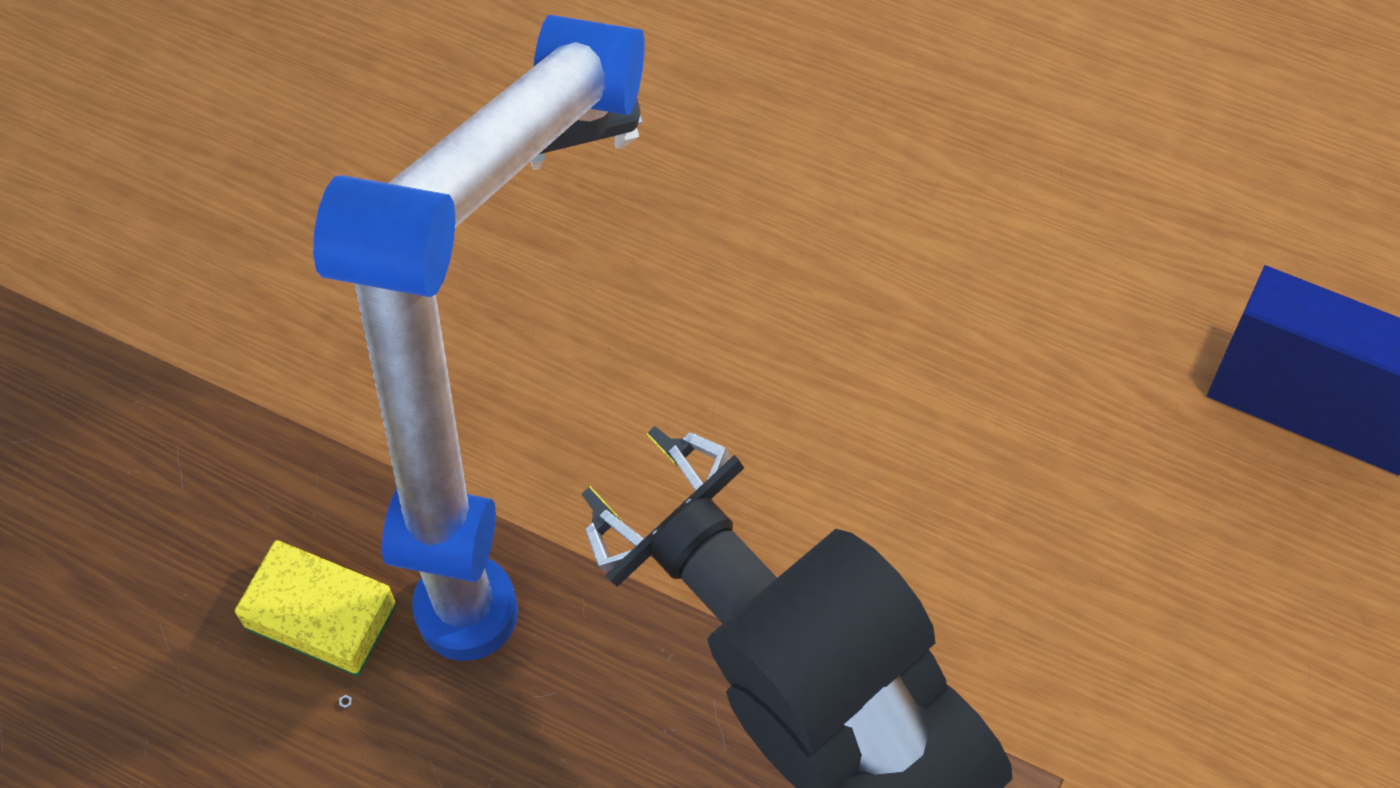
### Is the gap between the camera and the sponge at (316, 607) smaller than 0.7 m? (Y/N)
N

### Which is nearer to us in this shot, the point at (142, 203) or the point at (1302, 704)?
The point at (1302, 704), I think.

### How much further from the lens than the point at (438, 179) is the point at (591, 678) (m)?
It's 0.38 m deeper.

### Depth to the point at (440, 486), please. Report lengths in m.
Maybe 1.42 m.

### Give the depth of the point at (42, 747) relative to the camera. Report lengths in m.
1.61 m, roughly.

### How far is the point at (489, 41) from where the picture was taken (m)?
The point at (489, 41) sits about 2.87 m away.

### How far is the point at (440, 486) to the sponge at (316, 607) (m)?
About 0.27 m apart.

